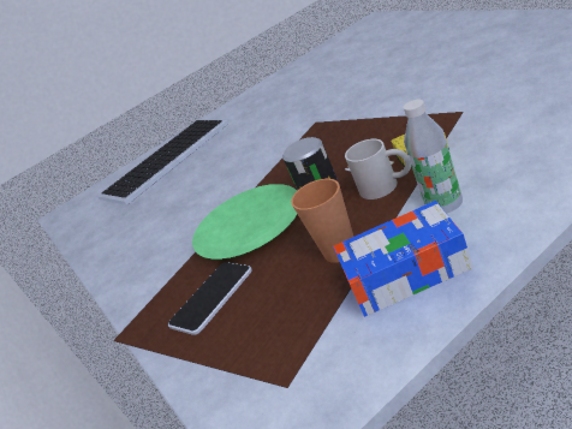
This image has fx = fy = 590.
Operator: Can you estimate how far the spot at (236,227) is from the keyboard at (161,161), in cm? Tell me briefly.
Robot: Roughly 47.4 cm.
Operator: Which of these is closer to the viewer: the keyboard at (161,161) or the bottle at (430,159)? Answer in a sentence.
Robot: The bottle is closest.
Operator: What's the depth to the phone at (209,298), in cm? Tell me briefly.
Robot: Looks like 95.4 cm.
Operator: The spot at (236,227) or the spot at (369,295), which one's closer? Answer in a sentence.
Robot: I'd say the spot at (369,295).
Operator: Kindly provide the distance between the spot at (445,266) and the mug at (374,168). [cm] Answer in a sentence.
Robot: My estimate is 25.9 cm.
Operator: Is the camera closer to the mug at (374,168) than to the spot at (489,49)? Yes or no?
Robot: Yes.
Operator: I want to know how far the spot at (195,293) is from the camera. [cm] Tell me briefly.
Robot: Estimated at 98.1 cm.
